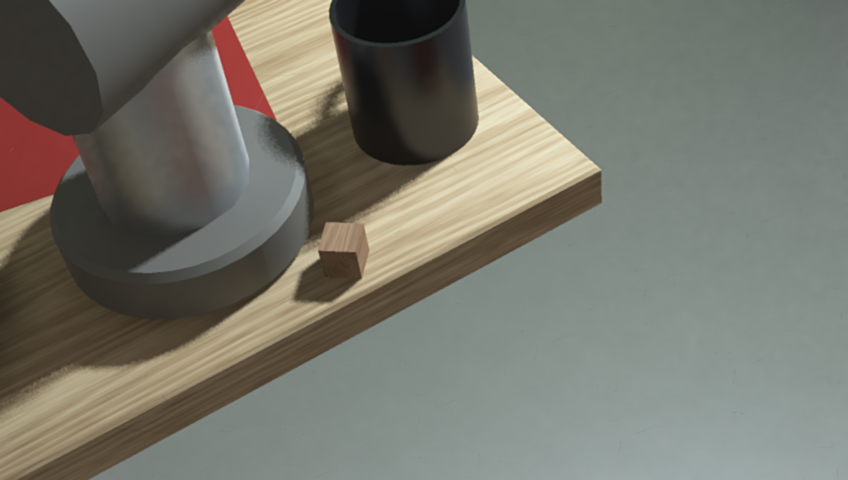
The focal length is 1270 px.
> Give the depth of the block at pixel (343, 250) relative to the camera. A rough figure will do.
~646 mm
> Let me know how far beyond the point at (349, 199) the point at (566, 316) sits along the viewing direction. A rough figure will do.
~1116 mm
> Report the depth value at the point at (114, 14). A rough figure will do.
~526 mm
